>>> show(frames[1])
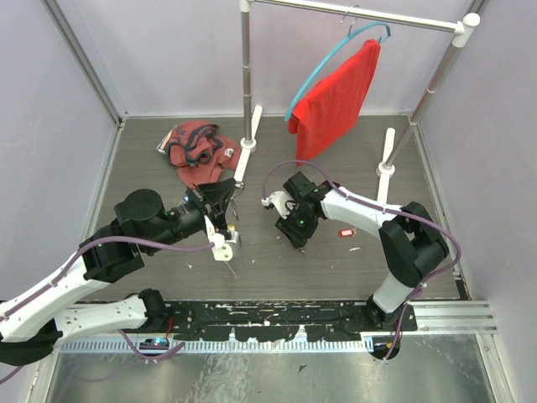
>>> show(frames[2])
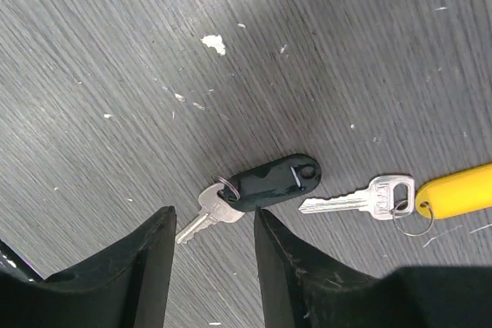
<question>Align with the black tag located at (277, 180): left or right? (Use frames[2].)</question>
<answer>right</answer>
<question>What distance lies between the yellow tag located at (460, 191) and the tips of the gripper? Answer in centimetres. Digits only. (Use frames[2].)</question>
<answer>11.0</answer>
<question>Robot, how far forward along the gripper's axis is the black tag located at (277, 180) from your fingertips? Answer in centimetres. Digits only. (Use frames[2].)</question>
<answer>1.9</answer>
